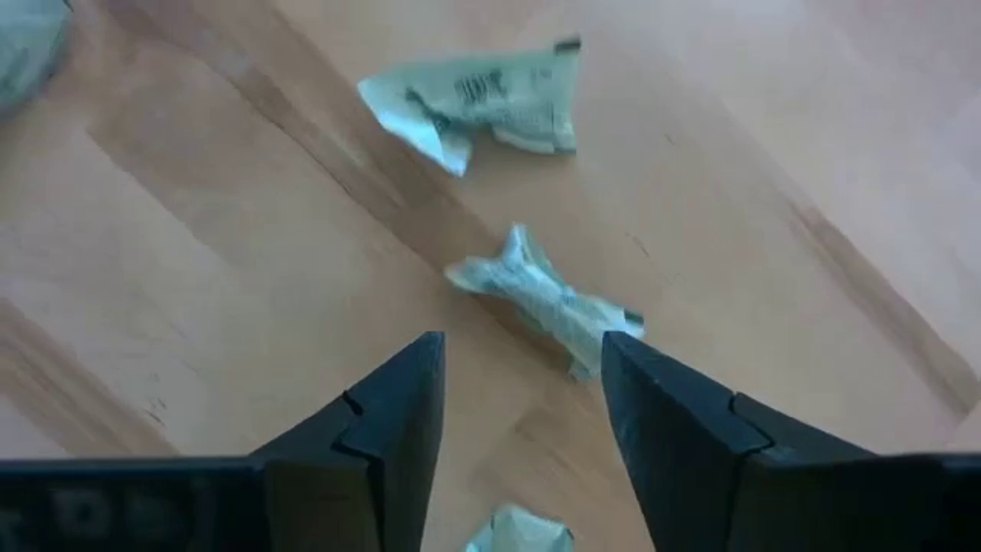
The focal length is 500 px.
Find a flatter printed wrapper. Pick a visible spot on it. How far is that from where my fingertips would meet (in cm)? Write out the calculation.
Where the fingertips would meet: pixel (535, 360), depth: about 10.9 cm
Flatter printed wrapper: pixel (434, 100), depth: about 13.0 cm
Ahead = object depth - fingertip depth = 13.0 - 10.9 = 2.1 cm
Right of the fingertips: about -2.4 cm
Down from the fingertips: about -6.4 cm
Distance = sqrt(ahead^2 + right^2 + down^2) = sqrt(2.1^2 + (-2.4)^2 + (-6.4)^2) = 7.2 cm
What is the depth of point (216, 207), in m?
0.132
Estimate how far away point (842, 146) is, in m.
0.148
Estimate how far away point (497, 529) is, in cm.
13.8
